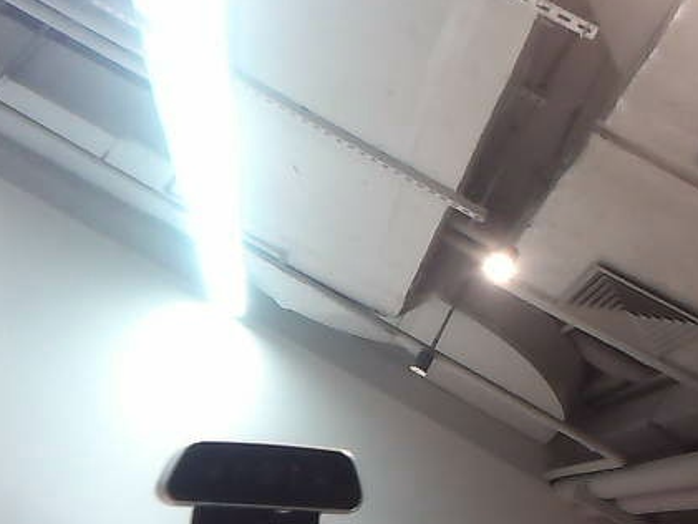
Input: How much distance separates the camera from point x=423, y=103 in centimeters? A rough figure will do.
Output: 248 centimetres.
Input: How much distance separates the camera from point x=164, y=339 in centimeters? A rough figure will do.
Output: 501 centimetres.
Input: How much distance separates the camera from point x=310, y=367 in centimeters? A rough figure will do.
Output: 510 centimetres.
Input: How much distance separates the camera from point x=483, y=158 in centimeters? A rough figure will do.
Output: 321 centimetres.
